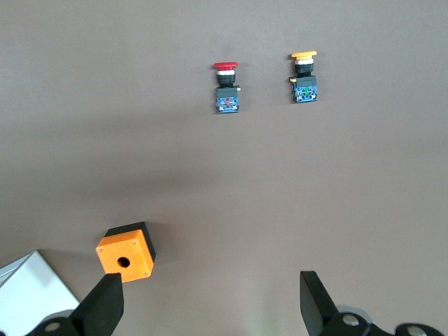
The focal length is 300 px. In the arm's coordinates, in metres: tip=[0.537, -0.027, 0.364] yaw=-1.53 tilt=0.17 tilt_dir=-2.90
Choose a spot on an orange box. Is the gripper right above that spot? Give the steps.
Orange box: pixel (125, 252)
Going straight down, the gripper lands at: (215, 142)
Error right in the image ≈ -0.154 m
Error up in the image ≈ -0.174 m
Image right, in the arm's axes = (cos(yaw), sin(yaw)) = (cos(-1.53), sin(-1.53)) = (0.041, -0.999)
Image up, in the arm's axes = (-sin(yaw), cos(yaw)) = (0.999, 0.041)
Move = error right × image right + error up × image up = -0.154 × (0.041, -0.999) + (-0.174) × (0.999, 0.041) = (-0.180, 0.147) m
Goal = tip + move = (0.537, -0.027) + (-0.180, 0.147) = (0.357, 0.120) m
Length of the move = √((-0.180)² + 0.147²) = 0.232 m
Lined up (within 0.02 m)? 0.232 ≥ 0.02, so no
